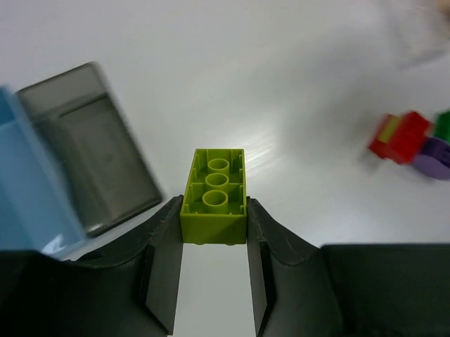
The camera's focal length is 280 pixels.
Keeping the lime-green brick at (x=213, y=215) where it is, which way must the purple lego at (x=432, y=161) be moved to reach it, right or left?
a) left b) right
Answer: a) left
I need the image direction: is the purple lego at (x=432, y=161) up or down from the lime-green brick at (x=213, y=215) in this shot?
a) up b) down
Answer: a) up
If the robot picked up the lime-green brick at (x=213, y=215) and set it down at the purple lego at (x=432, y=161), would the object move farther from the camera or closer to the camera?
a) closer b) farther
Answer: b) farther
